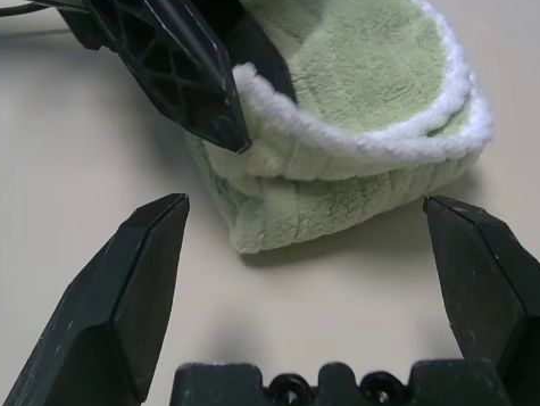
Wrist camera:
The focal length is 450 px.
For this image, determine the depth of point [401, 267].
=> 7.1 in.
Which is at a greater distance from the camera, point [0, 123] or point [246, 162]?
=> Point [0, 123].
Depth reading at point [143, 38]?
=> 5.5 in.
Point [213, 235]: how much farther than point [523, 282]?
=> 3.9 in.
